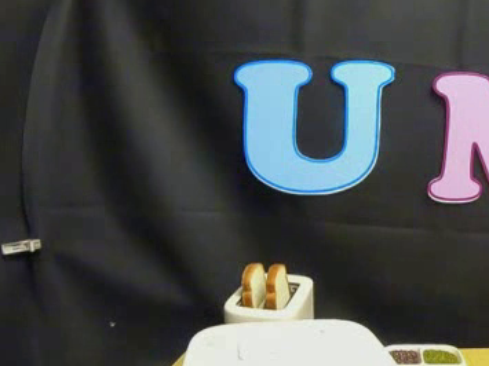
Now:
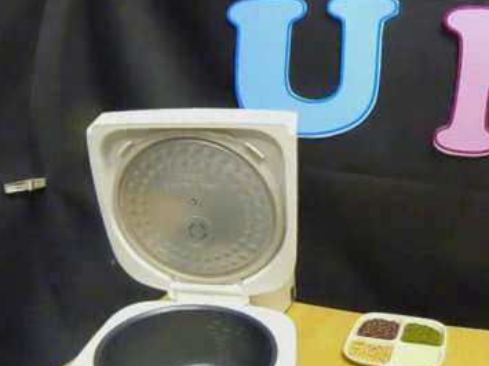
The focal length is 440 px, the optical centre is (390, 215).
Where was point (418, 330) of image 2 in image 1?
[435, 355]
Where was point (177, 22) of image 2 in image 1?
[178, 81]
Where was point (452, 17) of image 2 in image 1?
[440, 82]
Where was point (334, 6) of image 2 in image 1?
[337, 72]
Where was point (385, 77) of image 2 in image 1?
[383, 138]
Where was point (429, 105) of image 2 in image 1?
[420, 159]
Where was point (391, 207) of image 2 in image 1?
[394, 250]
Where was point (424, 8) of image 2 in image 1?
[416, 74]
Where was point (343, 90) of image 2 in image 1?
[347, 150]
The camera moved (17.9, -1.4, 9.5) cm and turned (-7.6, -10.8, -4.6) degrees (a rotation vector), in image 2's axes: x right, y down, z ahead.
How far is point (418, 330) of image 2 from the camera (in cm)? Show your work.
Same point in image 1: (435, 355)
Lens distortion: too large to triangulate
Depth ≈ 73.5 cm
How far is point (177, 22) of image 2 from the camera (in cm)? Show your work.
Same point in image 1: (178, 81)
Lens distortion: too large to triangulate
Depth ≈ 76.3 cm
